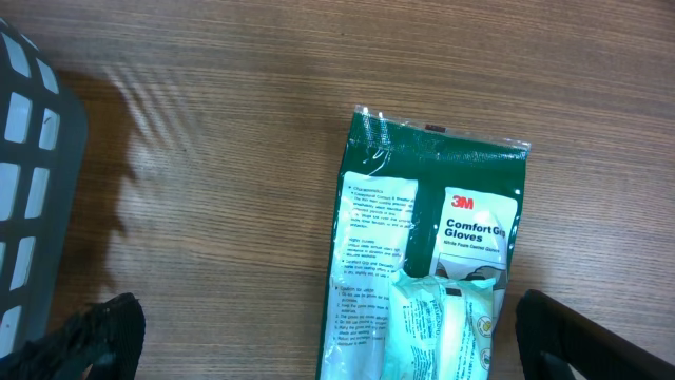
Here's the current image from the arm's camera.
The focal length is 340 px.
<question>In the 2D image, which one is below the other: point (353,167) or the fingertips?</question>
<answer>the fingertips</answer>
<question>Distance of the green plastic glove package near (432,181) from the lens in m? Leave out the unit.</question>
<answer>0.235</answer>
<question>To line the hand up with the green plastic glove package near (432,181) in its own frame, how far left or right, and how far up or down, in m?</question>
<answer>right by 0.065; down by 0.025</answer>
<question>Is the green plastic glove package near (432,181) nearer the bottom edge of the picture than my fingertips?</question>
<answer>no</answer>
